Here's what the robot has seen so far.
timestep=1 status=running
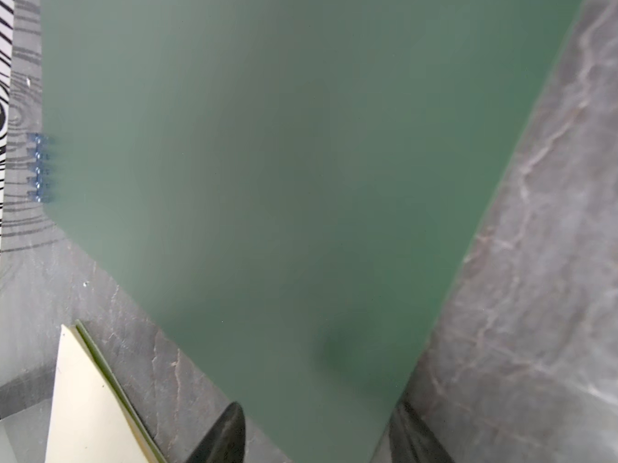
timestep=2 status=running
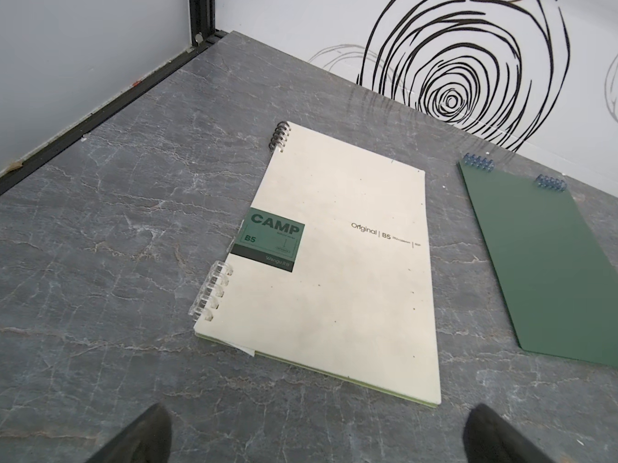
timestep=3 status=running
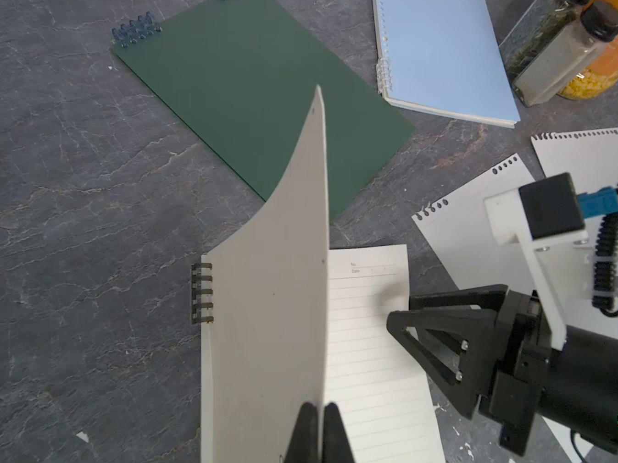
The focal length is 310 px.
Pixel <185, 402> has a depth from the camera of 8.7 in.
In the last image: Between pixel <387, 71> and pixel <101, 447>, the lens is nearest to pixel <101, 447>.
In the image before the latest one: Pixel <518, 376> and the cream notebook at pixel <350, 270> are 6.6 in apart.
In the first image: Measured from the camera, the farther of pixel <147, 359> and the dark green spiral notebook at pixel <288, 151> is pixel <147, 359>.
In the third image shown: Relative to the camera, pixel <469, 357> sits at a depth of 7.5 in.
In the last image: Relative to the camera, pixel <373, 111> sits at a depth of 13.8 in.
